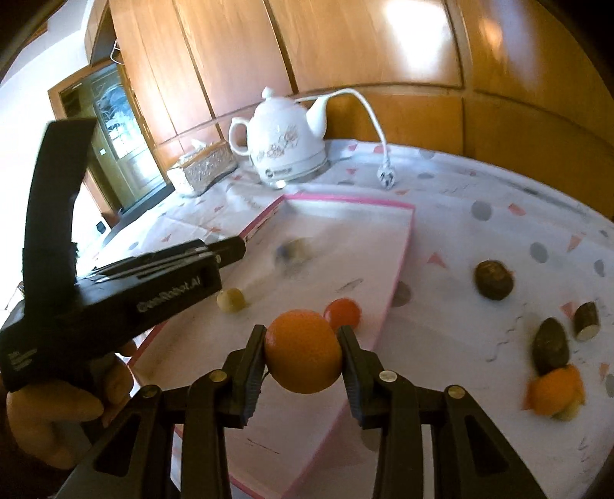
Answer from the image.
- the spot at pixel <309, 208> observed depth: 32.0 cm
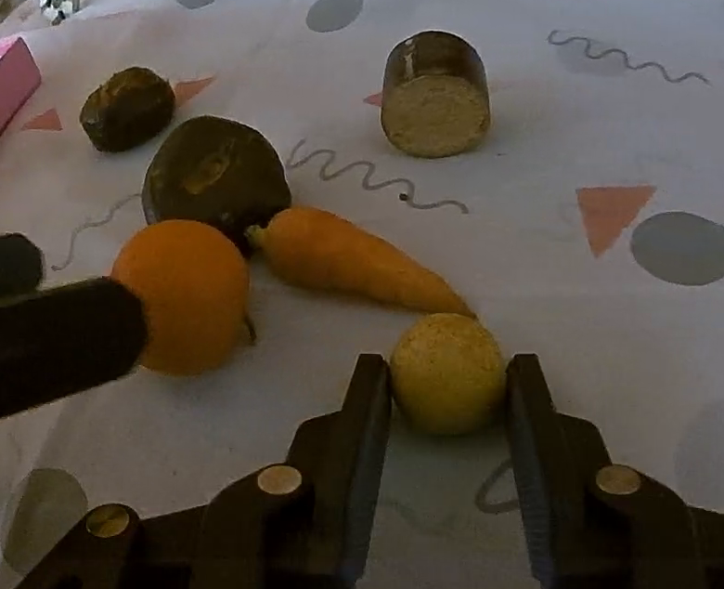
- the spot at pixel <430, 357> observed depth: 11.3 cm
